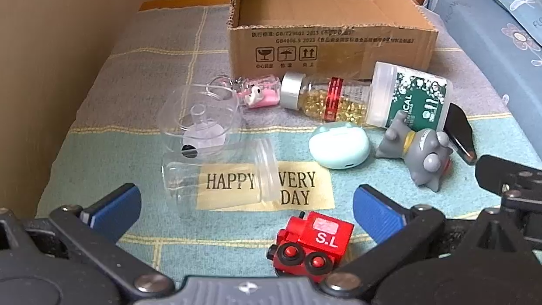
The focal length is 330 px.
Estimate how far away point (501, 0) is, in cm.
81.2
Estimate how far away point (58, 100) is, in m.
0.414
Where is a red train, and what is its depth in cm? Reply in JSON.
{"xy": [310, 245], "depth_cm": 19.6}
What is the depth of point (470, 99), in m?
0.352
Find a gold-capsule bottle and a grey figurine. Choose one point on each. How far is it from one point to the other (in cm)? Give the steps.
Gold-capsule bottle: at (335, 99), depth: about 30.9 cm
Grey figurine: at (425, 150), depth: about 25.4 cm
Difference across the image: about 8.4 cm
Depth difference = 30.9 - 25.4 = 5.5 cm
Total distance = sqrt(difference across the image^2 + depth difference^2) = sqrt(8.4^2 + 5.5^2) = 10.0 cm
